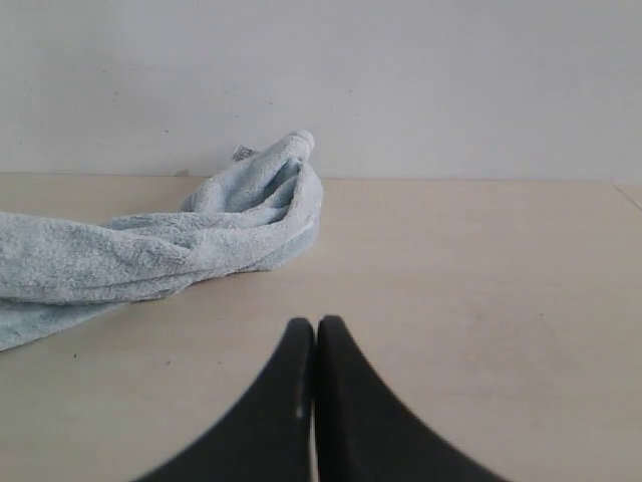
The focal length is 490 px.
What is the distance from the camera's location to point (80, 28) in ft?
1.90

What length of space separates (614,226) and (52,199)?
2.222ft

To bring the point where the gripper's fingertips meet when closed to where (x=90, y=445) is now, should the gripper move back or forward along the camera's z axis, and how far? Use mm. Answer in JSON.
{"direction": "forward", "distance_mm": 199}

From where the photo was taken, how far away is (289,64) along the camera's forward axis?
1.963 ft

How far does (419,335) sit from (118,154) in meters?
0.48

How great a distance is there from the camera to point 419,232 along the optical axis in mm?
559

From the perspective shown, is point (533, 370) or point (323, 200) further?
point (323, 200)

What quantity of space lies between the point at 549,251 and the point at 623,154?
237 millimetres

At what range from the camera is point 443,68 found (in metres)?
0.60

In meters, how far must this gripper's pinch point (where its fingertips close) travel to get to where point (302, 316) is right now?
0.31

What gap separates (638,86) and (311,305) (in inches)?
19.22

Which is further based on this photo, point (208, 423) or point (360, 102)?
point (360, 102)

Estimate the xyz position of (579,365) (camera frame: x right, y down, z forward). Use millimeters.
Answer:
(199, 111, 382)

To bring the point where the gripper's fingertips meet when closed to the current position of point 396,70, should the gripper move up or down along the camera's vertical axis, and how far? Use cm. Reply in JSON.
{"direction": "up", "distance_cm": 21.2}

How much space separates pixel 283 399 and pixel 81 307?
0.41 m

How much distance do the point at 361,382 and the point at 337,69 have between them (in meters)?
0.56

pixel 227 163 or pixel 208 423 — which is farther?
pixel 227 163

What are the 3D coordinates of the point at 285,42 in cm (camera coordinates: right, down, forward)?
(-4.0, -20.8, 58.4)

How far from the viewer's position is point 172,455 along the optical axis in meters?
0.31

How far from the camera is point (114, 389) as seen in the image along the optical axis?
358 mm

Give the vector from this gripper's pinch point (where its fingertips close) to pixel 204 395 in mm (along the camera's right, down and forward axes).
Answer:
(-82, 93, 235)

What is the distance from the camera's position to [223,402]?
34.9cm

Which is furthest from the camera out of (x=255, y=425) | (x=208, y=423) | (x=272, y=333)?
(x=272, y=333)

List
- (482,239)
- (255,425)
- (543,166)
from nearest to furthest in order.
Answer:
1. (255,425)
2. (482,239)
3. (543,166)

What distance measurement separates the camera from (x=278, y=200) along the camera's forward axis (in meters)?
0.53

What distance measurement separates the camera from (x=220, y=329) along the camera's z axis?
40.9cm

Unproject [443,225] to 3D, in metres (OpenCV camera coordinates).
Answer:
(0.144, 0.006, 0.573)
